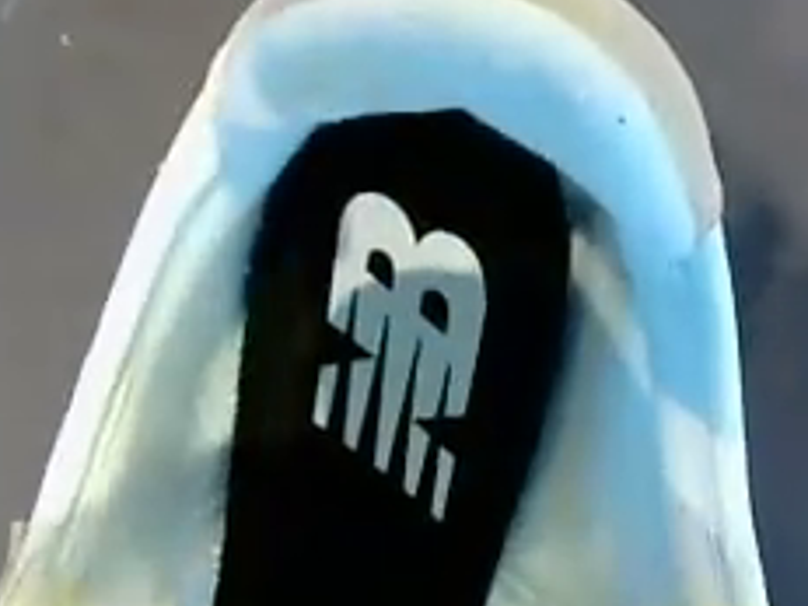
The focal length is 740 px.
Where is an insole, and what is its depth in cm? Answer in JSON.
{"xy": [414, 250], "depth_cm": 12.9}
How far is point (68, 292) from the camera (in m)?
0.177
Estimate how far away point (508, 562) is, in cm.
13.8
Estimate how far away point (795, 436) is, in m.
0.175
